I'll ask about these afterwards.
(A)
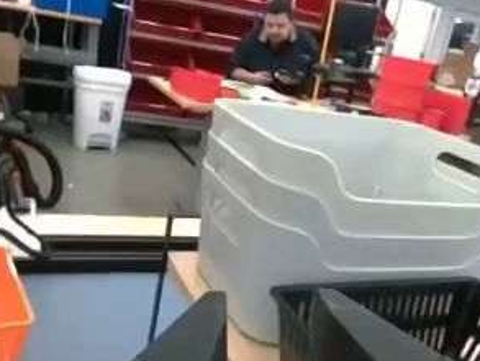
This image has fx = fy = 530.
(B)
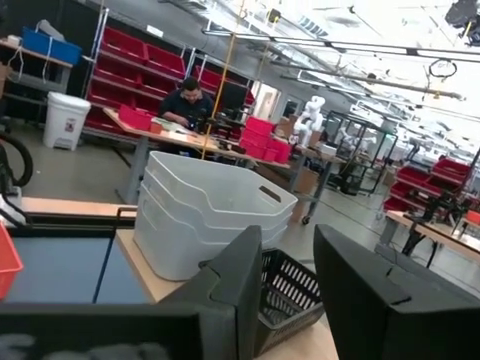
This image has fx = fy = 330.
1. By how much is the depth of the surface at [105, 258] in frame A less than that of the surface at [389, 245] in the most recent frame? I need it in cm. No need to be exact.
188 cm.
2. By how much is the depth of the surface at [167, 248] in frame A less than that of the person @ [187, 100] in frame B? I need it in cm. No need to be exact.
265 cm.
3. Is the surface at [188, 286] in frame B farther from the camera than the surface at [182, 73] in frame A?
No.
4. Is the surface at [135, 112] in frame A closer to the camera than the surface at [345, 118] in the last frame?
Yes.
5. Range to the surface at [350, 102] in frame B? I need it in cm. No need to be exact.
481 cm.
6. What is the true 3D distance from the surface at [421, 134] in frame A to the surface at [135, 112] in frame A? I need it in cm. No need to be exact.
364 cm.
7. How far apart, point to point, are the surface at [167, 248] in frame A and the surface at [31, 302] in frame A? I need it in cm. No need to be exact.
20 cm.
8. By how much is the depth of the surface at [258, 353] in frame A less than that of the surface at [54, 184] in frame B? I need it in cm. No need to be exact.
241 cm.
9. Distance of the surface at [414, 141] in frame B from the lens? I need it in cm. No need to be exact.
460 cm.
